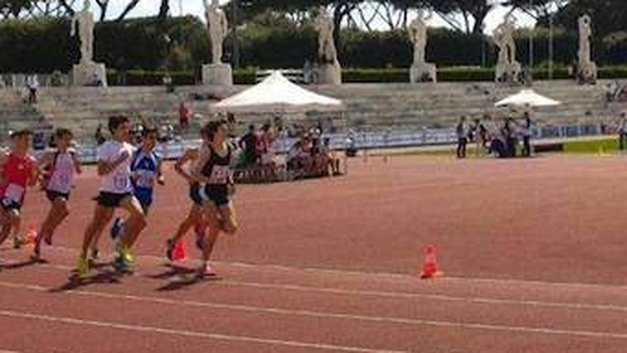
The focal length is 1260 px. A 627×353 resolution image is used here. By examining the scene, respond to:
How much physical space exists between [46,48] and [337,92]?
2081 cm

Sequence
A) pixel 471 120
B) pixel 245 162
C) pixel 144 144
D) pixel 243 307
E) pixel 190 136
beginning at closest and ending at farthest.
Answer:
pixel 243 307, pixel 144 144, pixel 245 162, pixel 190 136, pixel 471 120

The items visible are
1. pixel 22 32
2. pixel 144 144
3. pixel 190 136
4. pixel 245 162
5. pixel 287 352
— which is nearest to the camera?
pixel 287 352

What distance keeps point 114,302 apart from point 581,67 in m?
69.5

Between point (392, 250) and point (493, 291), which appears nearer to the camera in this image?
point (493, 291)

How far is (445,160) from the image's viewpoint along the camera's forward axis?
40364 millimetres

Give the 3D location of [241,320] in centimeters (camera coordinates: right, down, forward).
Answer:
(-65, 132, 1150)

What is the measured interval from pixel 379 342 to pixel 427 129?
48.4m

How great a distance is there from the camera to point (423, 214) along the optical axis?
21311mm

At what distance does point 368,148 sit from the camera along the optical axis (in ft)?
170

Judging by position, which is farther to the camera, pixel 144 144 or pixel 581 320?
pixel 144 144

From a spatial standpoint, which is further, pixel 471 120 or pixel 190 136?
pixel 471 120

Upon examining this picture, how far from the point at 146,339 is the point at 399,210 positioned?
11796 millimetres

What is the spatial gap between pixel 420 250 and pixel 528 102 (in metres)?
30.6

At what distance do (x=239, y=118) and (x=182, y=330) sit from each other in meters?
47.8

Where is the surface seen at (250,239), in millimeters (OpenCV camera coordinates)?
(-917, 936, 18589)

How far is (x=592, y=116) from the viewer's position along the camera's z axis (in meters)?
68.9

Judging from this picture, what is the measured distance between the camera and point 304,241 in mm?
18042

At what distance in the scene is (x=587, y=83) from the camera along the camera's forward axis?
78164mm

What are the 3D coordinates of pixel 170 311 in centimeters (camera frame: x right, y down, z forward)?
(-139, 131, 1223)

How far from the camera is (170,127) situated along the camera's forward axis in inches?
1954

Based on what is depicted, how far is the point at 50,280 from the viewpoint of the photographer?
14.8 metres

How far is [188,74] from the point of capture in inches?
2674
